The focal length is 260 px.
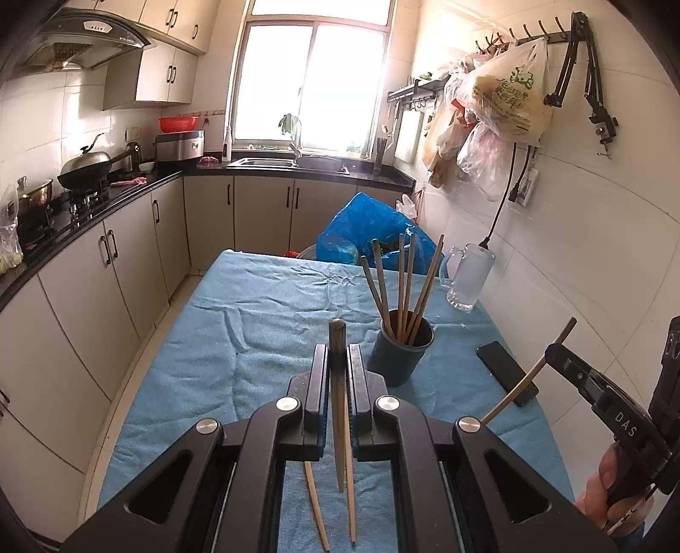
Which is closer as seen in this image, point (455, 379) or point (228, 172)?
point (455, 379)

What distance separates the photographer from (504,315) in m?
0.664

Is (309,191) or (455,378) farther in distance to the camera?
(309,191)

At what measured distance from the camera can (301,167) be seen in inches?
57.83

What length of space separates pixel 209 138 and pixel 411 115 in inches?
59.10

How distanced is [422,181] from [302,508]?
4.883ft

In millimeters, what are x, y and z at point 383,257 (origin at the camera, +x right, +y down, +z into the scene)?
(133, -79, 742)

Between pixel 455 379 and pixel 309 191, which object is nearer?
pixel 455 379

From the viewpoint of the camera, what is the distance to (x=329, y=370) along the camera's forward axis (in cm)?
10.8

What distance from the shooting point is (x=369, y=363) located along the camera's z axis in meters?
0.405

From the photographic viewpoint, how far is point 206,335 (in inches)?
15.93

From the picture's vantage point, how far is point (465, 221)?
915 mm

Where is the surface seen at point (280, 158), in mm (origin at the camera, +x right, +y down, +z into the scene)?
(-433, -954, 1769)

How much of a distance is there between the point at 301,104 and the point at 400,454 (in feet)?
7.116

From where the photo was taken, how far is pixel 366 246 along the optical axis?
94.9cm

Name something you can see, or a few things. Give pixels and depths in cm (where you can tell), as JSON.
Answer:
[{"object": "chopstick", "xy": [339, 409], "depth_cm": 11.8}, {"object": "black phone", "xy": [506, 372], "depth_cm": 42.2}, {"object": "glass mug", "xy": [468, 280]}, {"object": "blue tablecloth", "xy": [264, 323], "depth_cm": 45.7}, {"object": "dark round holder", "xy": [400, 356], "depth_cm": 34.4}, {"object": "blue plastic bag", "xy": [370, 232], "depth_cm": 92.3}]

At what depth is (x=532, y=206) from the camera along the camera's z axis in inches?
21.78

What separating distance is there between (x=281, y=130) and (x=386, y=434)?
186.7 centimetres
